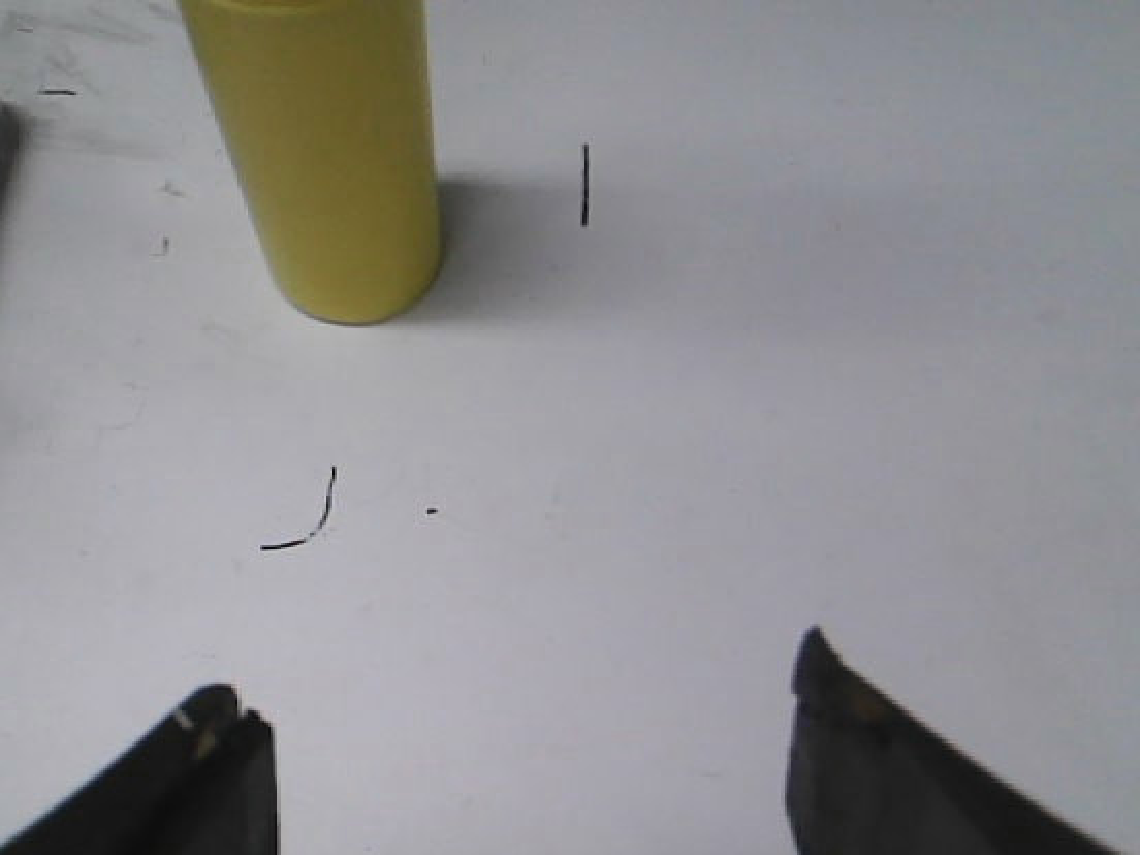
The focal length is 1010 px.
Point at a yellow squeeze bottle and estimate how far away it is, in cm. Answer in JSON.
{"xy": [317, 83], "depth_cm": 26.0}
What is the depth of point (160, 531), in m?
0.334
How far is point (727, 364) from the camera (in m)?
0.364
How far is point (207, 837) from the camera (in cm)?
9.6
